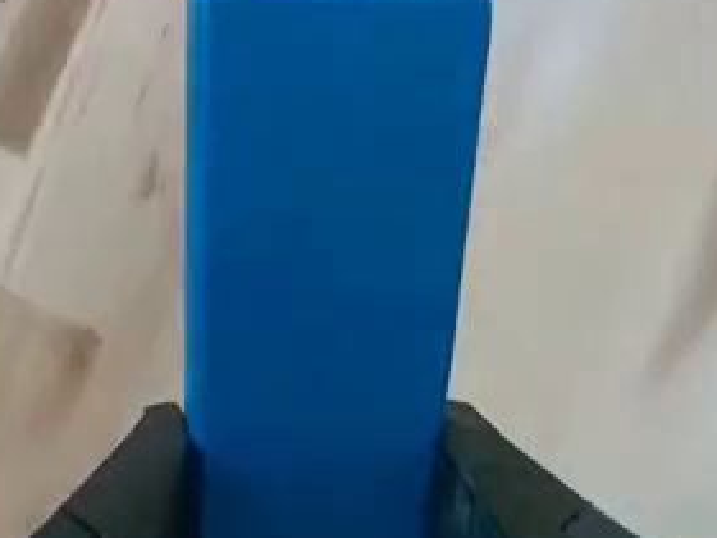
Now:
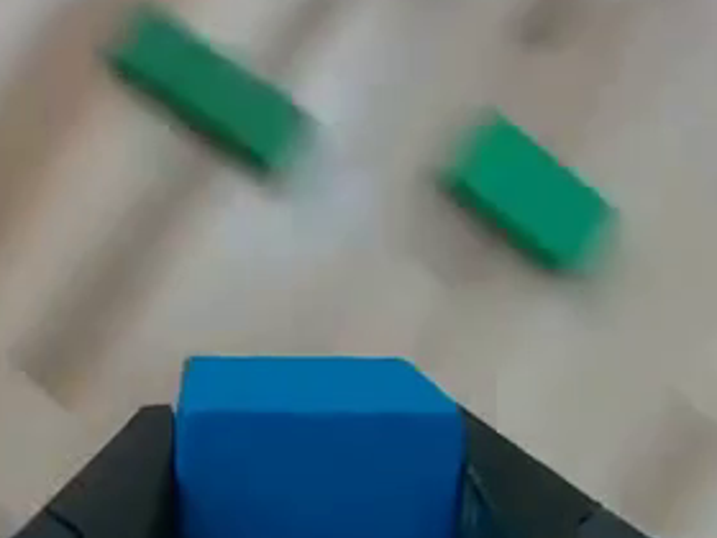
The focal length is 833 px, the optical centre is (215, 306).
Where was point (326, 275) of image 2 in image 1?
out of view
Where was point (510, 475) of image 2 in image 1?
on the gripper
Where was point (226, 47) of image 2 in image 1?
out of view
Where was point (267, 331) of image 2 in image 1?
hidden
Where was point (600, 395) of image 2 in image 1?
[699, 9]
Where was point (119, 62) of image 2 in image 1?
out of view
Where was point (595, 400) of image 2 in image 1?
[691, 18]
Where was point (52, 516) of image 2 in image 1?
on the gripper
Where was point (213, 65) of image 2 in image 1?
out of view
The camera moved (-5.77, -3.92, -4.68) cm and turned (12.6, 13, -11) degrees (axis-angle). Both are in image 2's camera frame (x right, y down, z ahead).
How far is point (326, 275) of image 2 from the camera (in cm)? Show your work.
Match in image 1: out of view, so can't triangulate
Depth by eye: about 29.8 cm
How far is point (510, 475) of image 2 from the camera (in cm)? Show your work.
Match in image 1: it moves with the camera, so can't triangulate
Depth by eye: about 8.4 cm
